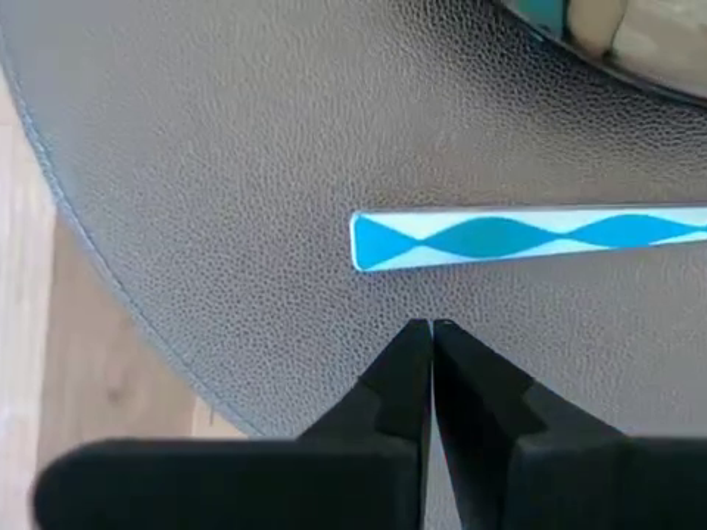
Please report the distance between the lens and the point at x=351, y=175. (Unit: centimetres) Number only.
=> 12.8
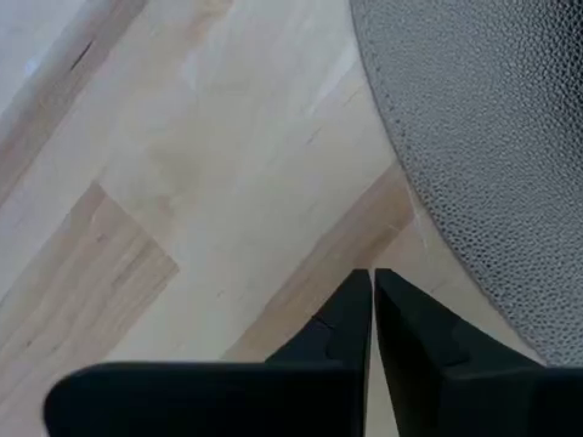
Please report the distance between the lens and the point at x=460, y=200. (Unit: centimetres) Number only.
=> 10.4
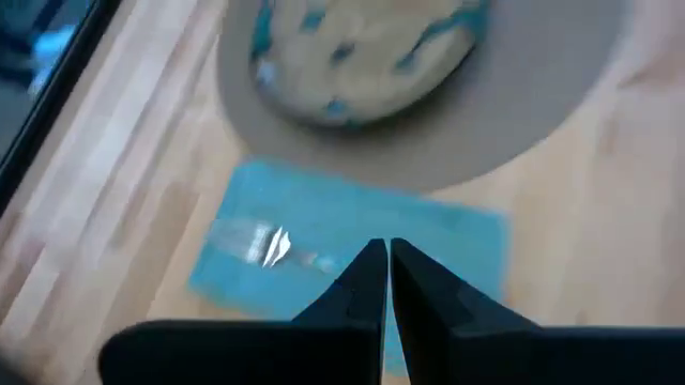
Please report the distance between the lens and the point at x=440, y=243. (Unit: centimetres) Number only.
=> 25.6
